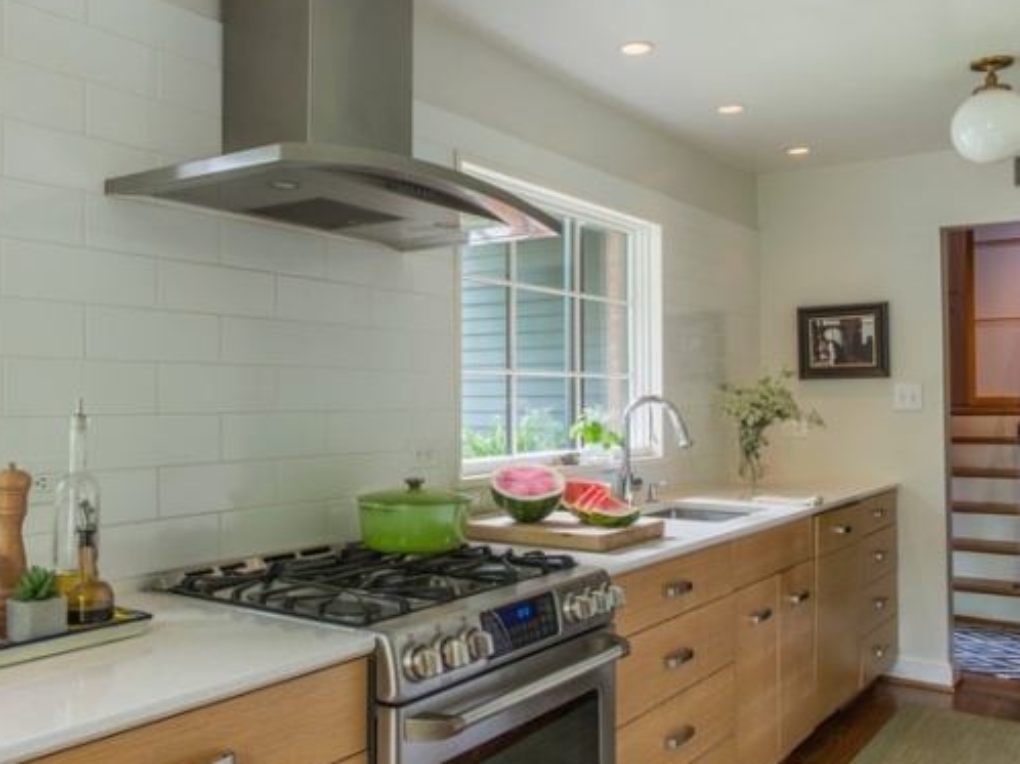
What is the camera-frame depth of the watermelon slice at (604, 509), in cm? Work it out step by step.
Edges: (581, 494), (632, 524)
Real size across the view ≈ 15.3 cm
Size in the image = sqrt((632 - 581)^2 + (524 - 494)^2) = 59 px
Focal length ≈ 960 px
Depth = focal length * real size / size in the image = 960 * 15.3 / 59 = 248.9 cm
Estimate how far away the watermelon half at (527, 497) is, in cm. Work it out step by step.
Edges: (489, 489), (565, 489)
Real size across the view ≈ 19.9 cm
Size in the image = 565 - 489 = 76 px
Depth = focal length * real size / size in the image = 960 * 19.9 / 76 = 251.4 cm
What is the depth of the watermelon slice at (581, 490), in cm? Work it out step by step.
Edges: (560, 505), (608, 484)
Real size across the view ≈ 14.2 cm
Size in the image = sqrt((608 - 560)^2 + (505 - 484)^2) = 52 px
Depth = focal length * real size / size in the image = 960 * 14.2 / 52 = 262.2 cm
